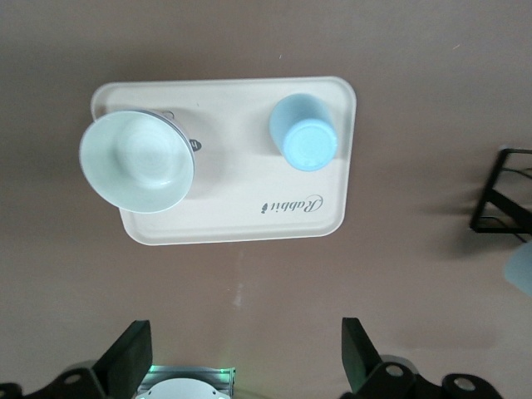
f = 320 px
For the TCP to aim directly at the tray @ (248, 195), the required in-plane correction is 1.8 cm left and 4.8 cm up.
Centering the tool tip on the light blue cup @ (303, 135) calls for a sideways translation of 4.5 cm right.
To be aimed dead at the light blue cup @ (303, 135), I should move in my camera view up.
The forward offset of the tray @ (248, 195) from the gripper's fingertips along the gripper's pointing direction is 28.2 cm.
The axial distance from the jaws to the light blue cup @ (303, 135) is 16.4 cm.
